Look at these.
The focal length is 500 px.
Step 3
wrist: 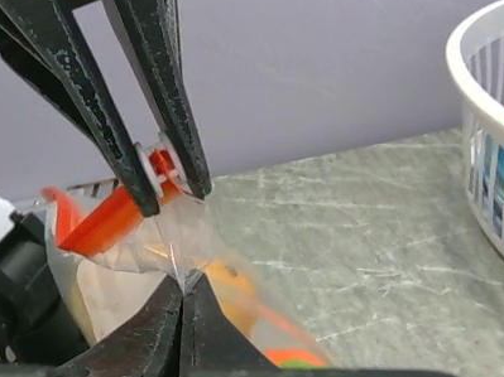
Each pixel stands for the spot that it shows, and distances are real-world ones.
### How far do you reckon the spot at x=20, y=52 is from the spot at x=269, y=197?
47.5cm

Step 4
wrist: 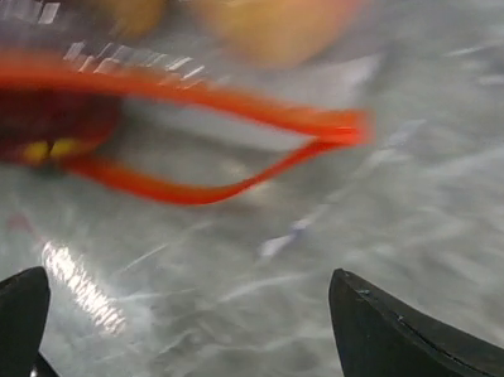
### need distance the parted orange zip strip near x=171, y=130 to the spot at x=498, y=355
18.8cm

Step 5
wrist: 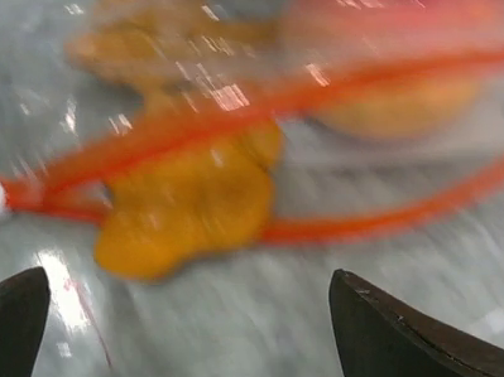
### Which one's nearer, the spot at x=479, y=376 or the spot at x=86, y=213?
the spot at x=479, y=376

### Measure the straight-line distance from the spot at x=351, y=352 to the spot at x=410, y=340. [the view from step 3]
4.9cm

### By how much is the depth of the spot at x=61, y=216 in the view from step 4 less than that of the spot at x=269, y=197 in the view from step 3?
37.6cm

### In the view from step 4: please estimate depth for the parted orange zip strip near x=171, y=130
24.7cm

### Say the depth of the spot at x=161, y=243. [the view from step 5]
18.3cm

